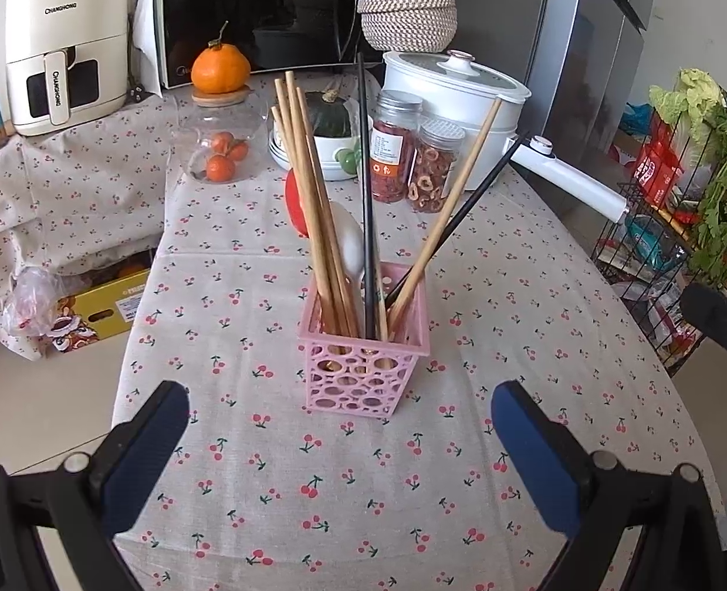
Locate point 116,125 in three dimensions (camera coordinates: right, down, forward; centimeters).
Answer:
(-40.3, -27.9, 44.3)

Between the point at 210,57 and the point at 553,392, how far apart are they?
551 mm

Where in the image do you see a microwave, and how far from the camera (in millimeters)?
(273,7), 443 millimeters

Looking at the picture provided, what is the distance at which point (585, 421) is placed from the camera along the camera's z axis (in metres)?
0.286

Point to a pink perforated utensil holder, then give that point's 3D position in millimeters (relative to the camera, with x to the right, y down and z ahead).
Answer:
[364, 360], at (1, 40, 222)

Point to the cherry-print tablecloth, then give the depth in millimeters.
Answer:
[355, 500], 226 millimeters

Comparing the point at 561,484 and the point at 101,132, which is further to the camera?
the point at 101,132

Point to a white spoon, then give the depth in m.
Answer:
(349,248), 0.231 m

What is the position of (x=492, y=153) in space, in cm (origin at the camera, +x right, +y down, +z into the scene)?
(19.1, -20.5, 47.7)

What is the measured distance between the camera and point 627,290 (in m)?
0.525

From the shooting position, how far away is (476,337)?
1.140ft

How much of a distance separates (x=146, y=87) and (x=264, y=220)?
38.0 centimetres

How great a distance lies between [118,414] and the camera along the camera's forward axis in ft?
0.769

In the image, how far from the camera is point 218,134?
428 mm

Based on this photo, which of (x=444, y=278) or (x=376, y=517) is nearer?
(x=376, y=517)

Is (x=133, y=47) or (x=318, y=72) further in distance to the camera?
(x=318, y=72)

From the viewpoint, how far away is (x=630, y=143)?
73.02 inches

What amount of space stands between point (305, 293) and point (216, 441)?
0.169 meters

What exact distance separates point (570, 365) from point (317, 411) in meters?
0.264

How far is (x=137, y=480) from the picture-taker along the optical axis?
67mm

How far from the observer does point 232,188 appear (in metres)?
0.459

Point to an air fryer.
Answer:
(67, 49)
